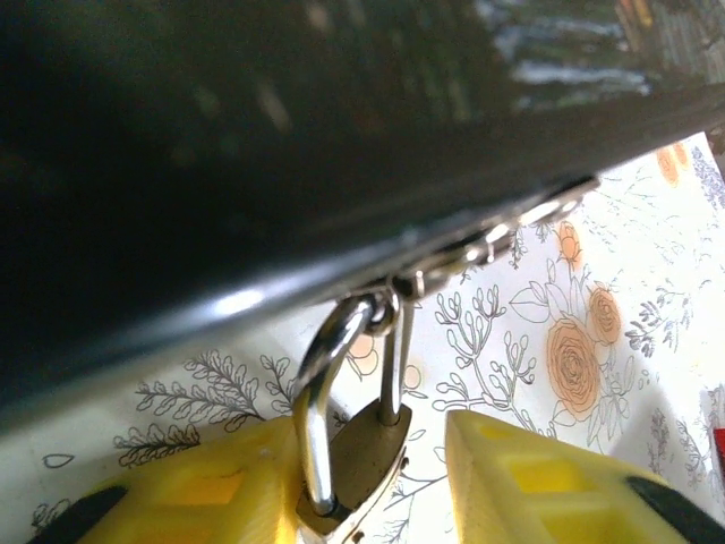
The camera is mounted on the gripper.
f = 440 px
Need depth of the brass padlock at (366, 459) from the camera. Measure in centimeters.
9
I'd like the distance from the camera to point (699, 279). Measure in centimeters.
30
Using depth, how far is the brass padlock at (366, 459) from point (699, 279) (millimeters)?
310
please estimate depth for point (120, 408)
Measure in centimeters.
8
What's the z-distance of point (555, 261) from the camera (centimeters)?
19
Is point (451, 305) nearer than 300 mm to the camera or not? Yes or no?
Yes.
